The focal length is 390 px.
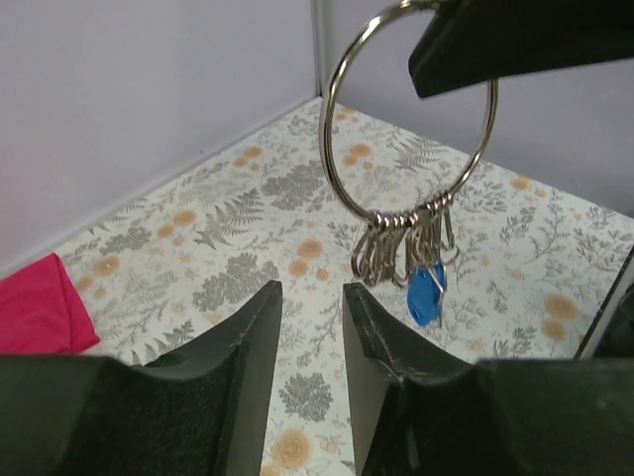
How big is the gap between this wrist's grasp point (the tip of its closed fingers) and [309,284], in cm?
41.1

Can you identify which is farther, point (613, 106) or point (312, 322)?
point (613, 106)

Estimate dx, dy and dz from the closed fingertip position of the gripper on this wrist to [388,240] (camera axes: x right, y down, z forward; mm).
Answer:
(32, -20, 9)

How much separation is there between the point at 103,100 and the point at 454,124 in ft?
2.124

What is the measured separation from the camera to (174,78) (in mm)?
692

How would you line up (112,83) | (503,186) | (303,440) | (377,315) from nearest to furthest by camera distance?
(377,315)
(303,440)
(112,83)
(503,186)

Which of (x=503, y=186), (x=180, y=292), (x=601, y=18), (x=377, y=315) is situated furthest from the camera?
(x=503, y=186)

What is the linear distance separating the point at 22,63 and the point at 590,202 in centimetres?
88.2

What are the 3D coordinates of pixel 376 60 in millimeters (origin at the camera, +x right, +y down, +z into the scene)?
(124, -394, 829)

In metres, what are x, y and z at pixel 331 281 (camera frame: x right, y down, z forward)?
(0.017, 0.055, 0.560)

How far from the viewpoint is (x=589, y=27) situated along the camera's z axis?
129 mm

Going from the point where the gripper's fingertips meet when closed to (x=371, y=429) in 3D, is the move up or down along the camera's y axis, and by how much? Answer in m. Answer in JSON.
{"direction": "down", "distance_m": 0.019}

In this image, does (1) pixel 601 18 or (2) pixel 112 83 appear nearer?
(1) pixel 601 18

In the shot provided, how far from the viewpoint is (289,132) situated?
2.764 ft

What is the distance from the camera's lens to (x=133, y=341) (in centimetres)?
51.2

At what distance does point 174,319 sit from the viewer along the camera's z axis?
1.743 feet

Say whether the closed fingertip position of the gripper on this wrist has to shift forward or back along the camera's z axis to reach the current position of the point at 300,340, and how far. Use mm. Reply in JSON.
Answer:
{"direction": "forward", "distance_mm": 349}

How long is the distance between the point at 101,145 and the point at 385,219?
25.87 inches

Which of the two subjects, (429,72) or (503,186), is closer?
(429,72)

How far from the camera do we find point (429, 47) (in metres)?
0.141

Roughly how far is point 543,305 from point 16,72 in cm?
78.2

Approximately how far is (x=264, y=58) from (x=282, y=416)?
703mm

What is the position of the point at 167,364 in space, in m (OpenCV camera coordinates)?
(-0.028, 0.022, 0.071)

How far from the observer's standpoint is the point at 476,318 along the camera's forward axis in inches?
19.78

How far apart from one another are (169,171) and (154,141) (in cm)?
6.8

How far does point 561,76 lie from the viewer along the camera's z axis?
0.607 meters

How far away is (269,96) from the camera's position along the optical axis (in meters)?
0.875
